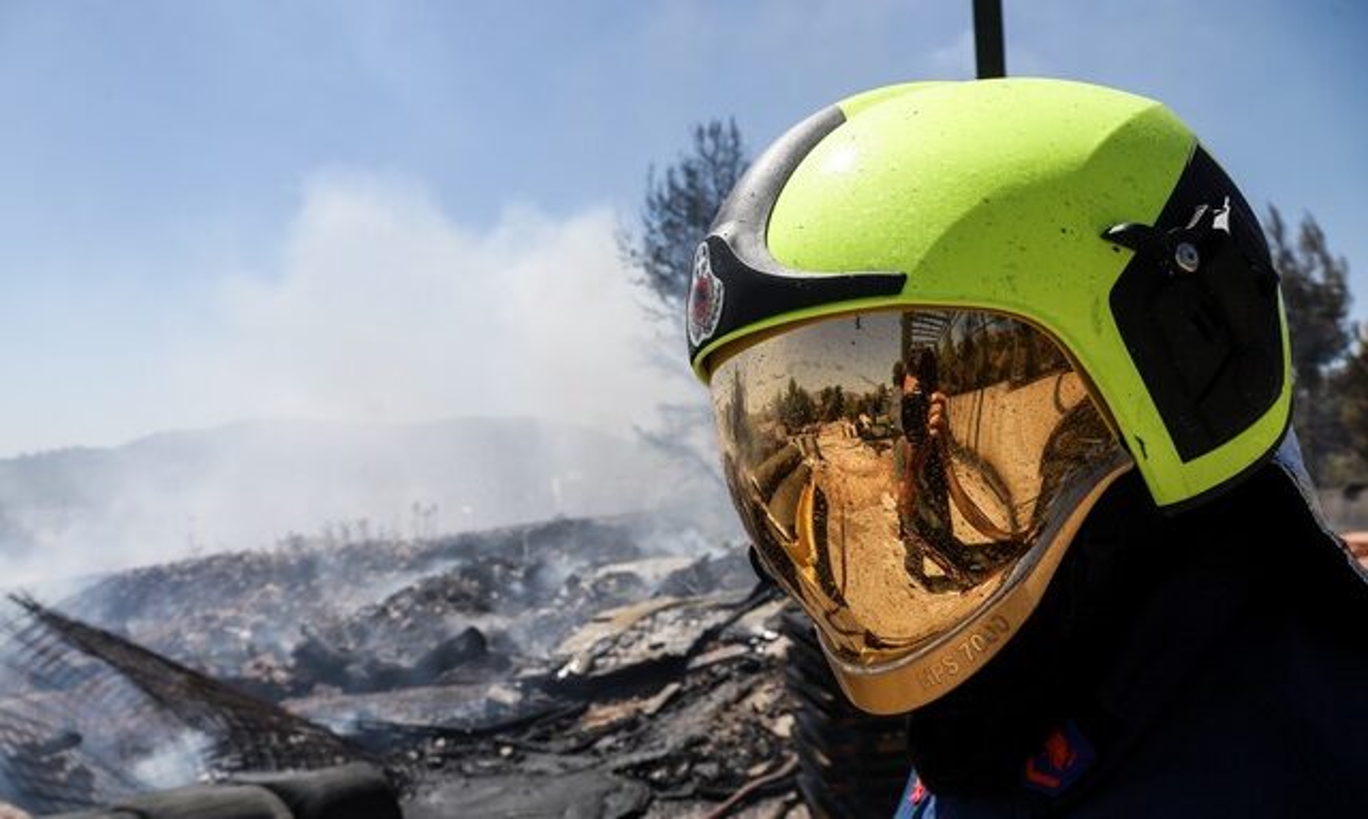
The distance from the camera to the red emblem on helmet at 704,298 comes out to 63.6 cm.
The camera is separated from the yellow-green helmet at 958,268 by 55.2 cm.
The helmet shell sits 55.1 cm from the camera.
The distance of the reflective gold visor at 909,482 from the helmet shell at 1022,242 is about 11.7 cm.
Measured from the camera, the black helmet trim at 1202,311 is 54.6 cm away.
Along the camera's viewing axis, the reflective gold visor is 56.3 cm out.
